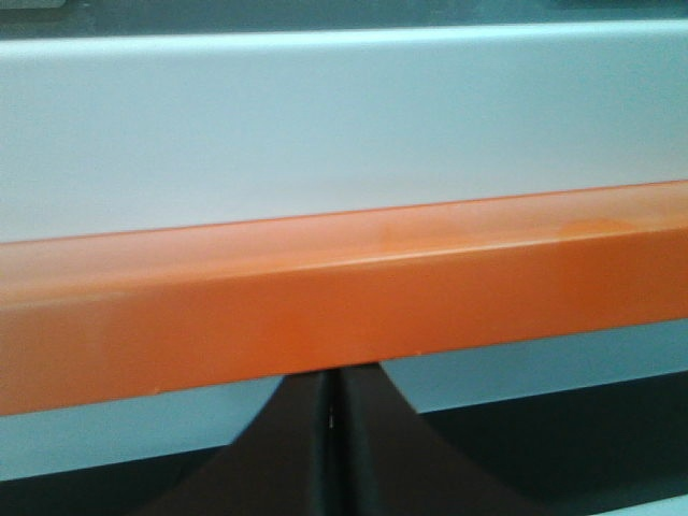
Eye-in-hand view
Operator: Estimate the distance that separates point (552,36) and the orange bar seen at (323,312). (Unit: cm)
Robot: 7.4
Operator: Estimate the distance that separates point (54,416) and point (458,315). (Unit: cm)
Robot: 13.3
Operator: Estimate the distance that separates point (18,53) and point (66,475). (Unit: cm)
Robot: 14.1
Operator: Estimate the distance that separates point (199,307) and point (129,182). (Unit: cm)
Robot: 3.4
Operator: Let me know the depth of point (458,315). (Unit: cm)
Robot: 9.9
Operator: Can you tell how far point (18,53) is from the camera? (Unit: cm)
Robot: 9.3
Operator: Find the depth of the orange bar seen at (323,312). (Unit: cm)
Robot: 9.4
